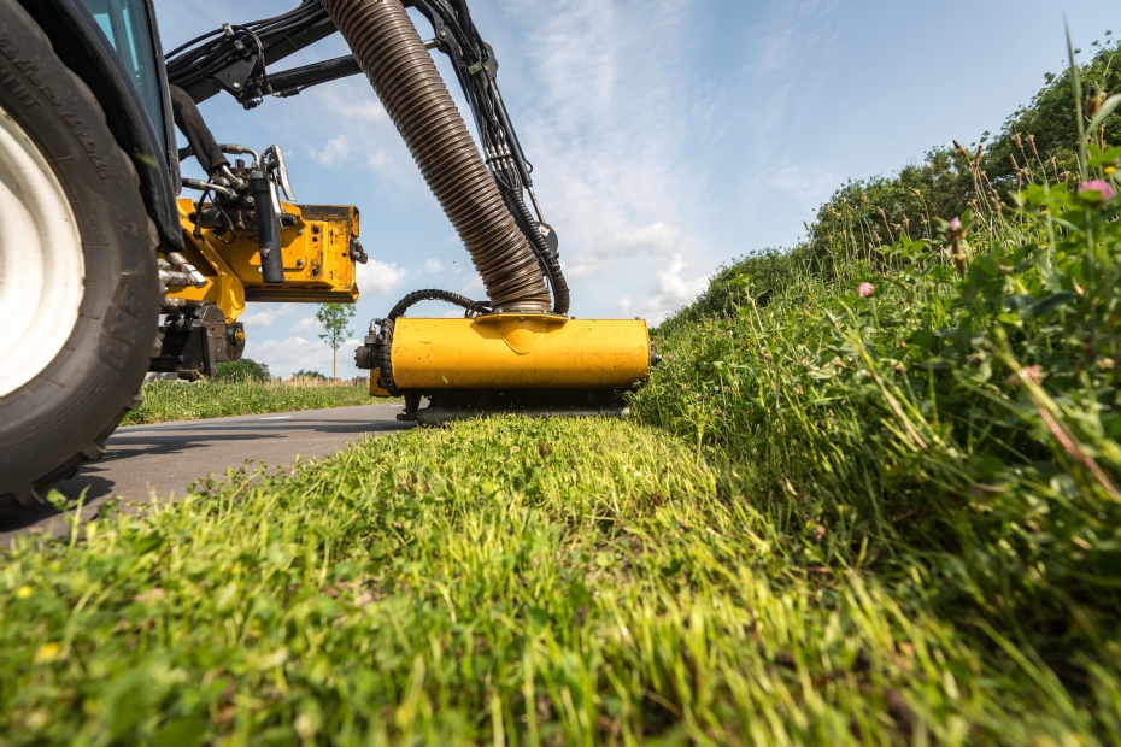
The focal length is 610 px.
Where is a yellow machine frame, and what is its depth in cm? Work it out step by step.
Pixel: (517, 354)
Edge pixels: (370, 376), (647, 352)
Span in the image = √((647 - 370)² + (376 - 352)²) = 278 px
True span ≈ 135.0 cm
Distance from the camera = focal length × true span / span in the image = 610 × 135.0 / 278 = 296.2 cm
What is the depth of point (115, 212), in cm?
174.0
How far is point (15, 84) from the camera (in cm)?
163.6
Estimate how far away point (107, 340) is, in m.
1.719
